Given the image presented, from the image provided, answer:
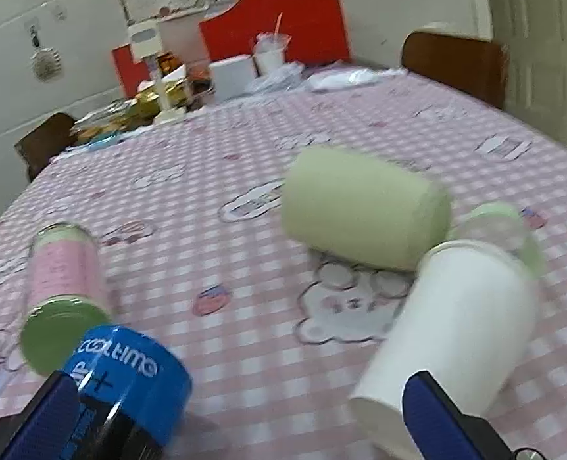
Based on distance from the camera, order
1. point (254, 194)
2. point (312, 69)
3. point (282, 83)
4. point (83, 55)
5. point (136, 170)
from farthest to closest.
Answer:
point (83, 55) > point (312, 69) > point (282, 83) > point (136, 170) > point (254, 194)

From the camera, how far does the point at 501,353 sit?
5.86 inches

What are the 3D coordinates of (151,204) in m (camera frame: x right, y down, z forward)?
(-0.156, -0.032, 0.467)

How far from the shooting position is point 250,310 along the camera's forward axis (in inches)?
10.82

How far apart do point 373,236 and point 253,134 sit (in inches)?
16.18

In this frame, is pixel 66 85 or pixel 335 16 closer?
pixel 335 16

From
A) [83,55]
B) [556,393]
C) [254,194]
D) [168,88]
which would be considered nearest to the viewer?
[556,393]

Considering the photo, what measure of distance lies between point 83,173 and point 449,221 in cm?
61.4

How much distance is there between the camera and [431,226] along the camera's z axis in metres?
0.239

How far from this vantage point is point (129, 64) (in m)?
1.077

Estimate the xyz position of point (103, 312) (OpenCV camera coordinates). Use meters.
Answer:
(-0.109, 0.049, 0.226)

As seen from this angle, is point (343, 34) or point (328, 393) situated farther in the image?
point (343, 34)

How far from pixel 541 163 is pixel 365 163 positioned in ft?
0.863

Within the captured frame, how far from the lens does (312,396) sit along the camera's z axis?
0.204 metres

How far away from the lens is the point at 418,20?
1270 mm

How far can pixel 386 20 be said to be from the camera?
1.261 meters

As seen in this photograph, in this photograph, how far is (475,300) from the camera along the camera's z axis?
0.157m

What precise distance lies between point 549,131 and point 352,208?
234.9cm

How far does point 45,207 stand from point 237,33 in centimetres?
75.4

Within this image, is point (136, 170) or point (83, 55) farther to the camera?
point (83, 55)

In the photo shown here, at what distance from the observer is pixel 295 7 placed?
102.2 cm

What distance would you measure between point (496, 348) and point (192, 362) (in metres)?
0.176

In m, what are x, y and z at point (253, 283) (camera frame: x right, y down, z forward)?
(-0.022, 0.040, 0.299)
